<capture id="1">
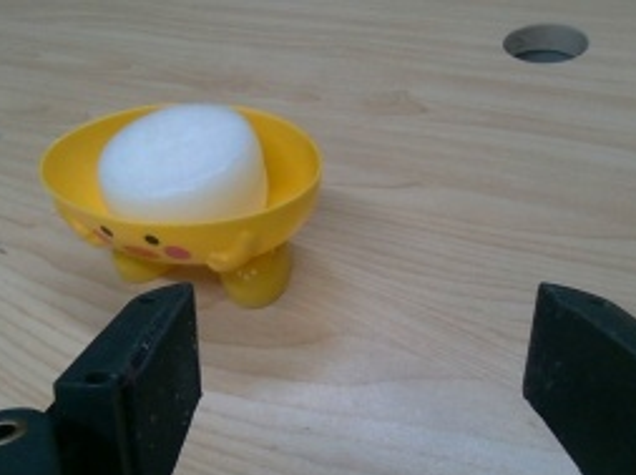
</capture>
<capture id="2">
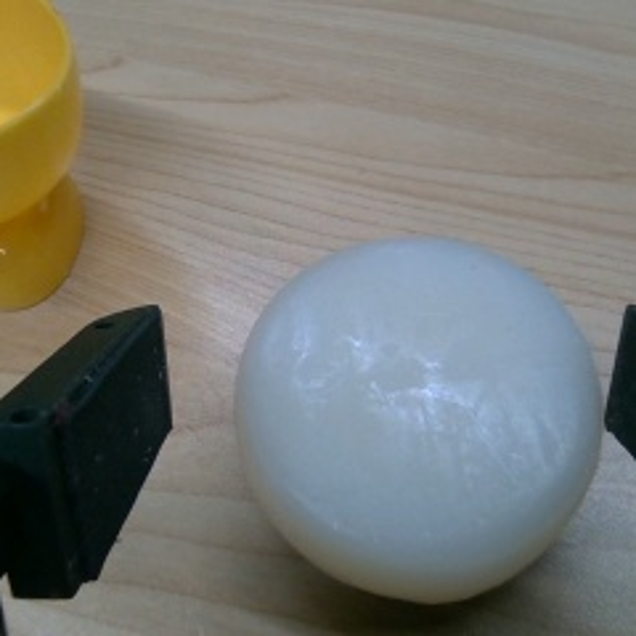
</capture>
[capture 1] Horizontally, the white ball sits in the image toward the left.
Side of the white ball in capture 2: right.
